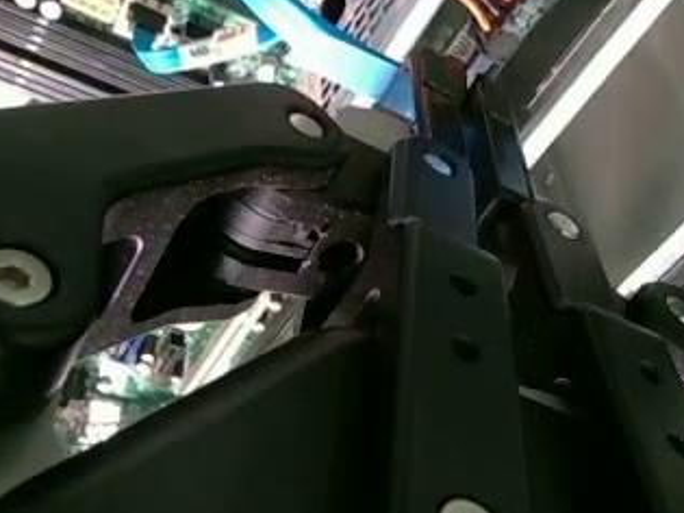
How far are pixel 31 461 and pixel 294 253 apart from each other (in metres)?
0.048

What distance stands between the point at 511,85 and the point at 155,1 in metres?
0.176

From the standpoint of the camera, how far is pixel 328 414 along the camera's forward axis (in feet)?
0.265

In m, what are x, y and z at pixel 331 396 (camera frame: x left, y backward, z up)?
(0.001, -0.083, -0.013)

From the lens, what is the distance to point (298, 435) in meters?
0.077

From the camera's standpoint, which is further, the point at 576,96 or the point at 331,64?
the point at 576,96

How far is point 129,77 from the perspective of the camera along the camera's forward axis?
0.331 m

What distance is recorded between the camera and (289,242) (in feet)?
0.369

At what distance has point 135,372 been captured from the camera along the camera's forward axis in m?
0.465

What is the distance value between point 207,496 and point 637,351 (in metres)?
0.053

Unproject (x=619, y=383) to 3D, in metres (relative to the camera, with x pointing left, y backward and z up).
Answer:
(-0.029, -0.090, -0.013)

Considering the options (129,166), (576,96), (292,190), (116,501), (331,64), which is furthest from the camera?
(576,96)

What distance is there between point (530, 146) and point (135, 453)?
144mm

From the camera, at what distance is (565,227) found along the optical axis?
0.415 ft

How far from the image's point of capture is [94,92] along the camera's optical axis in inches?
13.26

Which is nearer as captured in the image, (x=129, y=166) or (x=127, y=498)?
(x=127, y=498)

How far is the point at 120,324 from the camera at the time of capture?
0.327 ft

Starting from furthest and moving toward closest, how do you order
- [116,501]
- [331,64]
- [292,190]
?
[331,64]
[292,190]
[116,501]

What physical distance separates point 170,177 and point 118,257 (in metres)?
0.011

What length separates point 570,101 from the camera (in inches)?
7.34

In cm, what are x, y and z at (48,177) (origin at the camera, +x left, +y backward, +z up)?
(2.8, -8.4, 0.8)
